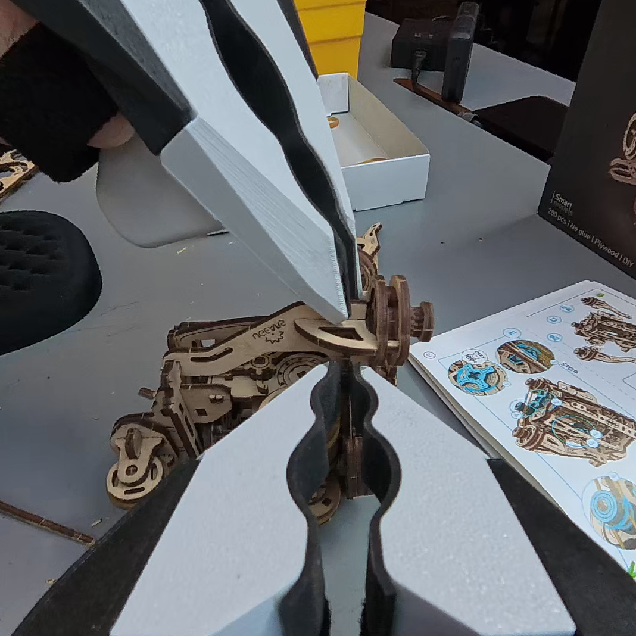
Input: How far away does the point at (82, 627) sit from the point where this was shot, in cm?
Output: ~6.1 centimetres
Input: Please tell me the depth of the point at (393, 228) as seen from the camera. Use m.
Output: ~0.362 metres
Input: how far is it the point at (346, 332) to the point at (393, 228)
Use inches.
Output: ~9.0 inches
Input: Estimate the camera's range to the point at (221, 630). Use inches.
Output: ~2.3 inches
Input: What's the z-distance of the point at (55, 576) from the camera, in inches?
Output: ~7.0 inches
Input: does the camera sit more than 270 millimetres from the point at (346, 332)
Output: nope
